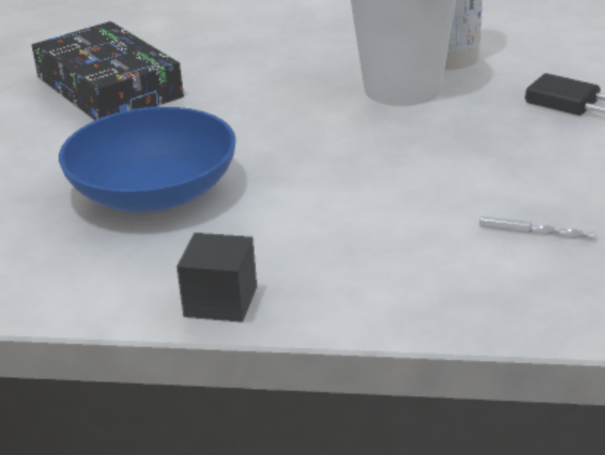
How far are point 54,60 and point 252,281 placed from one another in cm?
32.0

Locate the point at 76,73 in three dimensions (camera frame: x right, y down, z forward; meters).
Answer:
(-0.168, -0.114, 0.806)

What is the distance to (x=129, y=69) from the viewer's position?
2.651 ft

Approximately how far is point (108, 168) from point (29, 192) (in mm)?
54

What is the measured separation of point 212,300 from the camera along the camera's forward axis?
0.585 meters

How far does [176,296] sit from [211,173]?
9.2 centimetres

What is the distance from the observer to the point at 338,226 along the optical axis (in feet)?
2.188

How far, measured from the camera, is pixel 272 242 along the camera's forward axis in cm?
65.5

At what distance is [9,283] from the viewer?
631 mm

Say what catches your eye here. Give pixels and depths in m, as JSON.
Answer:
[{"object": "charger", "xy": [567, 95], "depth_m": 0.773}, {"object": "cup", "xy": [404, 19], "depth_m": 0.756}, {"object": "cube", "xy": [217, 277], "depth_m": 0.575}]

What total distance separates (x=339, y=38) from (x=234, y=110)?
0.495 ft

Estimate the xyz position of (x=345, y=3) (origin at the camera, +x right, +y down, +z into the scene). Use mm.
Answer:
(39, -201, 980)

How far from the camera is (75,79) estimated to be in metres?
0.807

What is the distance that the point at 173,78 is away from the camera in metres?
0.818

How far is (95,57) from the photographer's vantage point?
0.829 m
